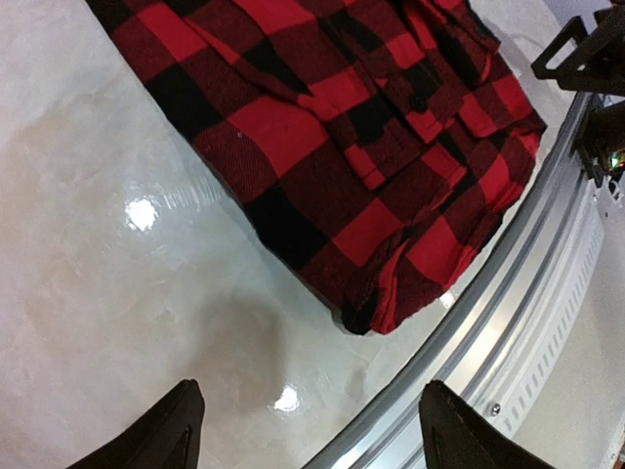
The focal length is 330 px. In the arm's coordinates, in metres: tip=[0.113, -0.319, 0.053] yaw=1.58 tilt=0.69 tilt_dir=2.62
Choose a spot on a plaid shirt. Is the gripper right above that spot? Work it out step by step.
Plaid shirt: pixel (369, 129)
Where the gripper would land: (265, 362)
Offset right in the picture ≈ 0.048 m
Offset up in the picture ≈ 0.113 m
Picture right, in the arm's axes = (cos(yaw), sin(yaw)) = (cos(1.58), sin(1.58)) = (-0.009, 1.000)
Picture up, in the arm's axes = (-sin(yaw), cos(yaw)) = (-1.000, -0.009)
Move = offset right · picture right + offset up · picture up = 0.048 · (-0.009, 1.000) + 0.113 · (-1.000, -0.009) = (-0.113, 0.047) m
New position = tip + move = (0.113, -0.319) + (-0.113, 0.047) = (0.000, -0.272) m
Length of the move = √((-0.113)² + 0.047²) = 0.122 m
Lined up (within 0.02 m)? 0.122 ≥ 0.02, so no
